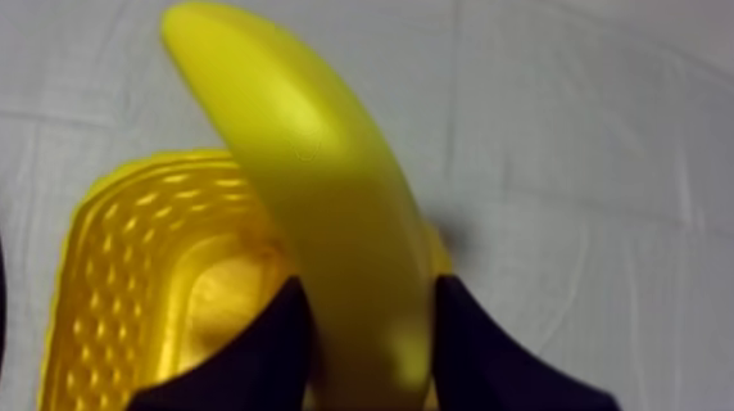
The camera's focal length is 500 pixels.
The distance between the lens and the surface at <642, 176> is 38.0 cm.
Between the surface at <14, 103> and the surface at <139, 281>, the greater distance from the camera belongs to the surface at <14, 103>.
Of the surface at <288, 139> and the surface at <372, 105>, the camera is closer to the surface at <288, 139>.
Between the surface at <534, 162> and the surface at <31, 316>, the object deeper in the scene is the surface at <534, 162>.
